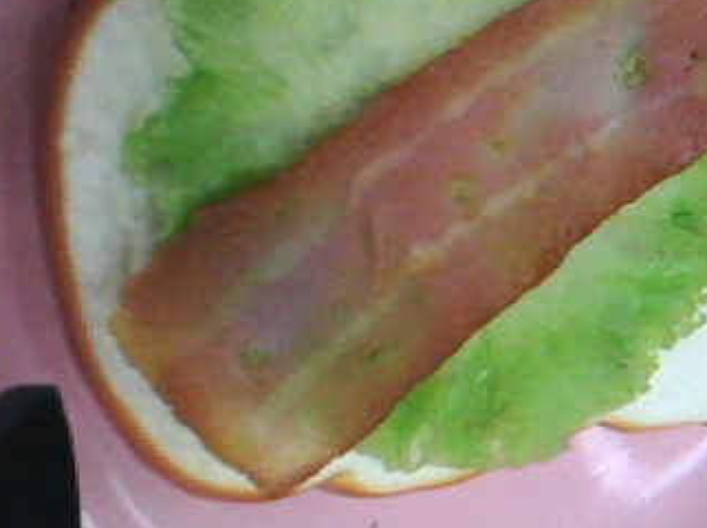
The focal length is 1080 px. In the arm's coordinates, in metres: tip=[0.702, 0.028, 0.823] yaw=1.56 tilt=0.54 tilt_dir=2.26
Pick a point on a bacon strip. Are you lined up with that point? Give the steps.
Bacon strip: at (320, 291)
Where the gripper would land: (301, 351)
Offset right in the image ≈ 0.003 m
Offset up in the image ≈ 0.010 m
Image right, in the arm's axes = (cos(yaw), sin(yaw)) = (cos(1.56), sin(1.56)) = (0.011, 1.000)
Image up, in the arm's axes = (-sin(yaw), cos(yaw)) = (-1.000, 0.011)
Move = offset right × image right + offset up × image up = 0.003 × (0.011, 1.000) + 0.010 × (-1.000, 0.011) = (-0.010, 0.003) m
New position = tip + move = (0.702, 0.028) + (-0.010, 0.003) = (0.692, 0.031) m
Length of the move = √((-0.010)² + 0.003²) = 0.010 m
Lined up (within 0.02 m)? 0.010 < 0.02, so yes
